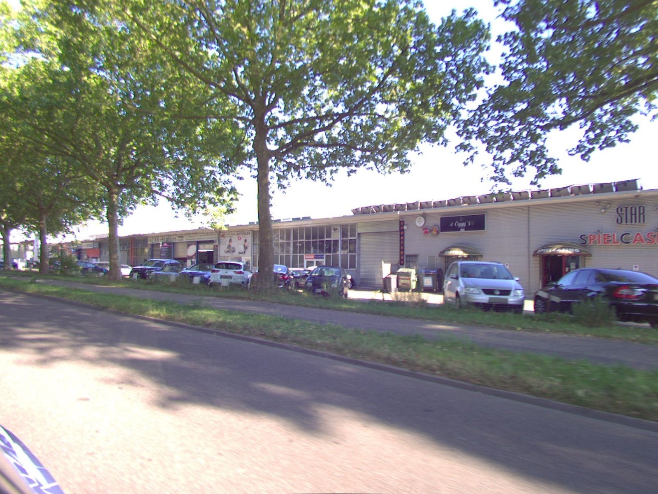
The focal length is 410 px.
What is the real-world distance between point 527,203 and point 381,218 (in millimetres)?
9974

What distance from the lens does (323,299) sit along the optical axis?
45.4 feet

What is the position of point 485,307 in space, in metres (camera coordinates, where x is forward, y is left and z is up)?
(10.45, -4.02, -1.52)

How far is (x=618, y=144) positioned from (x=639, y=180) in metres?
11.2

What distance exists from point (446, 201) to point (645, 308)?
18.2 meters

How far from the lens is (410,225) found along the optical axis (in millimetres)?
27765

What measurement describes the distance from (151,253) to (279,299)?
46.0m

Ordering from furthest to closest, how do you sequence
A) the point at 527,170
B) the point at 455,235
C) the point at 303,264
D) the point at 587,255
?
the point at 303,264 → the point at 455,235 → the point at 587,255 → the point at 527,170

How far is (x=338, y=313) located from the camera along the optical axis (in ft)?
36.9

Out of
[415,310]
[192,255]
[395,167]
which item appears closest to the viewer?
[415,310]

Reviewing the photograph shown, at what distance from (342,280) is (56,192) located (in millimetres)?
32295

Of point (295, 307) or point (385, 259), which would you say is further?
point (385, 259)

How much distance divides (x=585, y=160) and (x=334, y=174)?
11728mm

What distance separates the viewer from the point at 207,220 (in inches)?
1196

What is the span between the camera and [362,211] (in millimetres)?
31456

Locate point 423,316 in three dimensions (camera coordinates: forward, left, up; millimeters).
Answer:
(10098, -2343, -1674)

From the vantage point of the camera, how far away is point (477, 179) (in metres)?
12.0

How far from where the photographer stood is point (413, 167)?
62.8 feet

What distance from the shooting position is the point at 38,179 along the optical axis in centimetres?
3574

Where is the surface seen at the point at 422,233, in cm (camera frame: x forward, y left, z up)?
(2684, -617, 88)

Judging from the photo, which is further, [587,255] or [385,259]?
[385,259]

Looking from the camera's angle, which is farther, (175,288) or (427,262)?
(427,262)

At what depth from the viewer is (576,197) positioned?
67.4 ft
